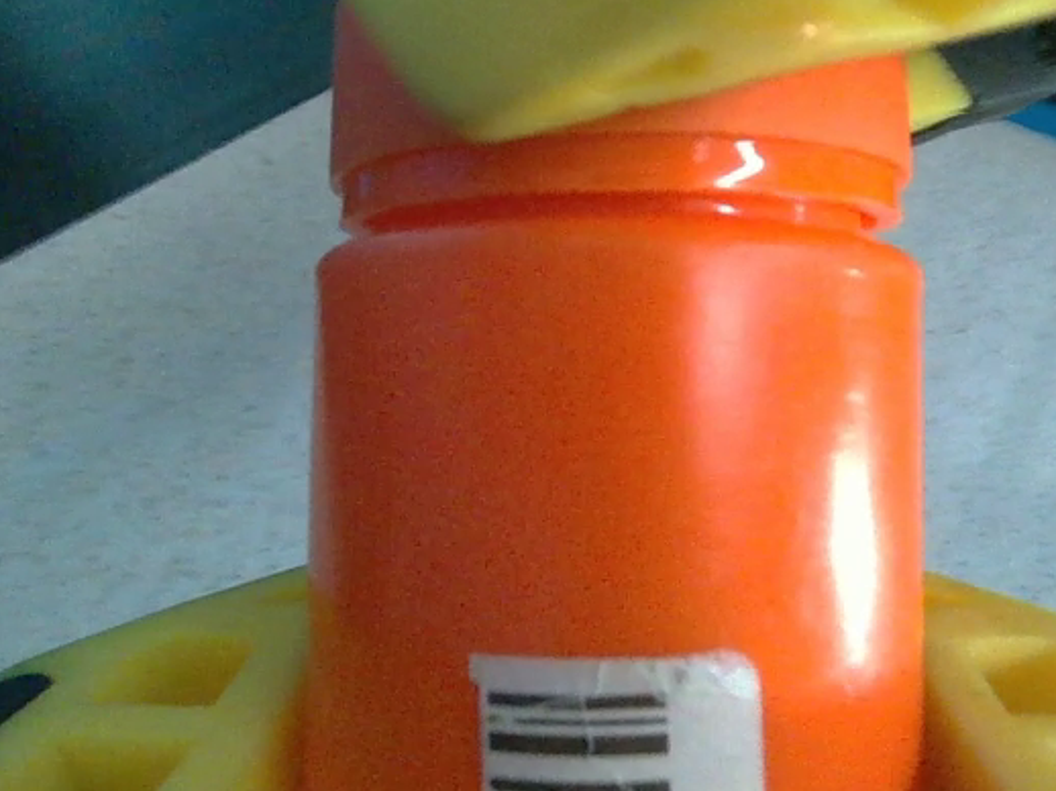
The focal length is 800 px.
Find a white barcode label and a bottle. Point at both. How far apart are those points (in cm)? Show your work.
White barcode label: at (669, 726), depth ≈ 4.9 cm
Bottle: at (614, 524), depth ≈ 5.0 cm
Difference in the image plane ≈ 1.3 cm
Depth difference = 5.0 − 4.9 = 0.1 cm
Distance = √(difference in the image plane² + depth difference²) = √(1.3² + 0.1²) = 1.3 cm
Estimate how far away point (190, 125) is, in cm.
48.8
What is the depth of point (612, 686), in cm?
4.9
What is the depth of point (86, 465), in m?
0.346
